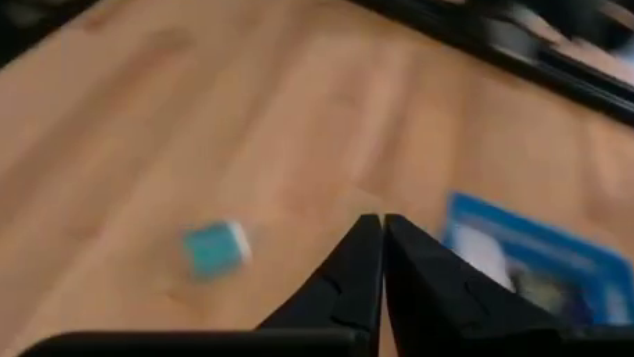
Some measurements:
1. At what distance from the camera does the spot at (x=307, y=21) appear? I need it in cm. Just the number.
50.5
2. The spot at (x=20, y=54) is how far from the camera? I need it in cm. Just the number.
37.1
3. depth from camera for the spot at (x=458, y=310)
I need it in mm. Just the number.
63
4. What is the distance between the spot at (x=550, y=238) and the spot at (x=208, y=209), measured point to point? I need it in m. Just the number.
0.252
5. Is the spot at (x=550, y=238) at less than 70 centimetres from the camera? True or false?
True.
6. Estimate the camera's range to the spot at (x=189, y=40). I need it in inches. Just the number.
17.1
